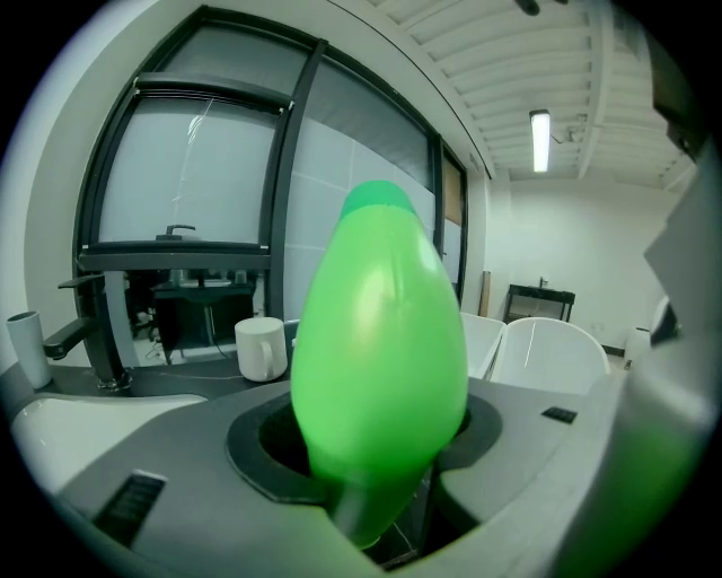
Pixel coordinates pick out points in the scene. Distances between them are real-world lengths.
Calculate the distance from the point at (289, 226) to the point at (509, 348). 140.8 centimeters
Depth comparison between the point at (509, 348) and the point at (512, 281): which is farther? the point at (512, 281)
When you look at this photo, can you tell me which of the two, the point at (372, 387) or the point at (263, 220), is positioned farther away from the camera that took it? the point at (263, 220)
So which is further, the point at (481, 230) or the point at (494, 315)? the point at (494, 315)
